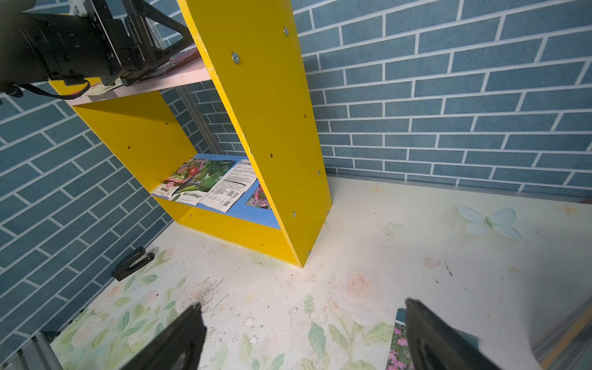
The horizontal offset in the image from the tool tip to the blue board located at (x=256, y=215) is 0.095 meters to the left.
In this image, the depth of the blue board is roughly 0.445 meters.
